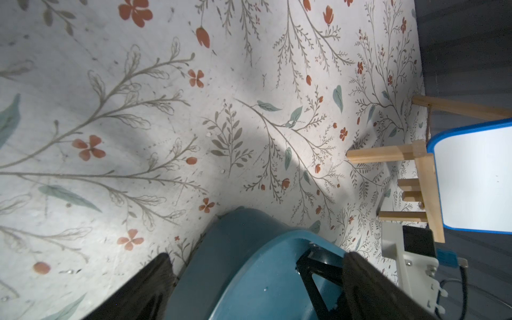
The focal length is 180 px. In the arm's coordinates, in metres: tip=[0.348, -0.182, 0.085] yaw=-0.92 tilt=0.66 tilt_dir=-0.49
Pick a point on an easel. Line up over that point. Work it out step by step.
Easel: at (427, 188)
Where the gripper would land: (207, 208)
Gap right in the picture ≈ 0.230 m
Gap up in the picture ≈ -0.005 m, ignoring height (the point only appears above the landing spot because of the viewpoint)
Picture right, in the arm's axes = (cos(yaw), sin(yaw)) = (cos(-0.92), sin(-0.92)) = (0.606, -0.796)
Picture up, in the arm's axes = (-sin(yaw), cos(yaw)) = (0.796, 0.606)
Move = gap right · picture right + gap up · picture up = 0.230 · (0.606, -0.796) + (-0.005) · (0.796, 0.606) = (0.135, -0.186) m
Target = tip + move = (0.348, -0.182) + (0.135, -0.186) = (0.483, -0.368) m
Distance to move = √(0.135² + (-0.186)²) = 0.230 m
Lined up to begin with (within 0.02 m)? 0.230 ≥ 0.02, so no
